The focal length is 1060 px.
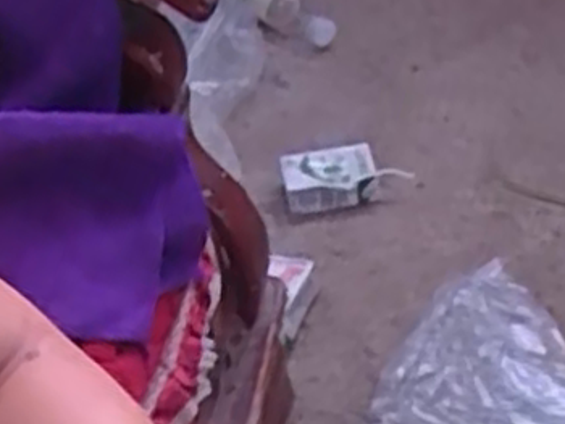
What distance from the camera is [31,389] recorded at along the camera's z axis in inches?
13.49

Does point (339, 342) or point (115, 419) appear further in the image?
point (339, 342)

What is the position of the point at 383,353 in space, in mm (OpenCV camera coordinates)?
(101, 142, 1066)

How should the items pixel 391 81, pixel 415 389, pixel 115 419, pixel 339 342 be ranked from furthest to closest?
pixel 391 81
pixel 339 342
pixel 415 389
pixel 115 419

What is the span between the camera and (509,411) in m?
0.975

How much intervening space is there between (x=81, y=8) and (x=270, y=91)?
73.0 centimetres

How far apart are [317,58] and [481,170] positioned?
310 mm

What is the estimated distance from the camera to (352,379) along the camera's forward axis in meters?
1.055

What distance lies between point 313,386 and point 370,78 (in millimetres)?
500

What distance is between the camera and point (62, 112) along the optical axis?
2.223 ft

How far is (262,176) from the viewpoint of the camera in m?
1.301

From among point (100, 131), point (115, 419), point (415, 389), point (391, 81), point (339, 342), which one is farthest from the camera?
point (391, 81)

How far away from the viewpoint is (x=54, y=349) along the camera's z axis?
36.1cm

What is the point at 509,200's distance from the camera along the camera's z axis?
122.9 centimetres

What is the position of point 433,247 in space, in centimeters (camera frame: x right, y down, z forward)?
(17.2, 4.1, 120.7)

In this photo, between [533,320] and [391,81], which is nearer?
[533,320]

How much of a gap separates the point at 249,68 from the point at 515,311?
1.625 ft

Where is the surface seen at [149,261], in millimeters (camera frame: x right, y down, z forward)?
(-87, 33, 704)

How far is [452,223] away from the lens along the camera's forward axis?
1.222 m

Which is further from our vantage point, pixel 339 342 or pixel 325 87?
pixel 325 87

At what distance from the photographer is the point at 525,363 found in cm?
102.8

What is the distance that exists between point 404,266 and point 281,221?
0.548 ft

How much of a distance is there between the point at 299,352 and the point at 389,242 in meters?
0.191
